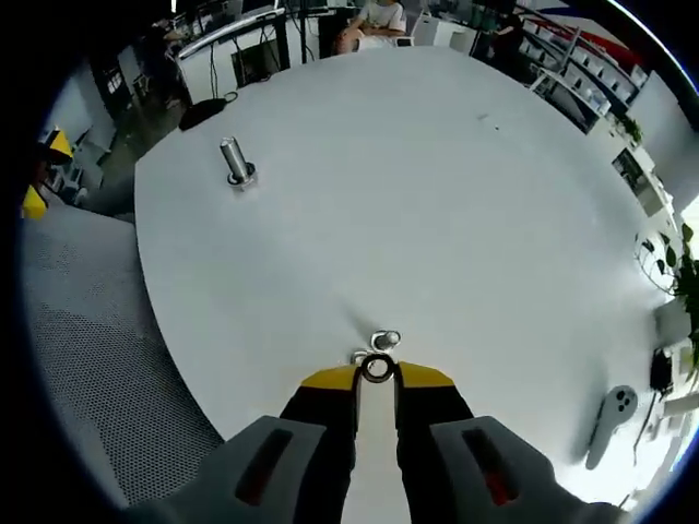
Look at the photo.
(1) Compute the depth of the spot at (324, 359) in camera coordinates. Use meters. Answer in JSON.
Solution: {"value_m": 0.172}
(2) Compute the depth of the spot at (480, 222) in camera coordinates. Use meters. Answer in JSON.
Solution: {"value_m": 0.236}
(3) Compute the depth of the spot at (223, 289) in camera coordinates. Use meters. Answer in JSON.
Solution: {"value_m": 0.187}
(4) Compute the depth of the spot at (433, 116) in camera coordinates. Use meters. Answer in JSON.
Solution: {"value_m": 0.320}
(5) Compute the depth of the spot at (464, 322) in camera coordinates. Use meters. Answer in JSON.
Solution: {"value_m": 0.191}
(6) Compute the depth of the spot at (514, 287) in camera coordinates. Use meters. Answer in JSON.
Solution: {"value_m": 0.208}
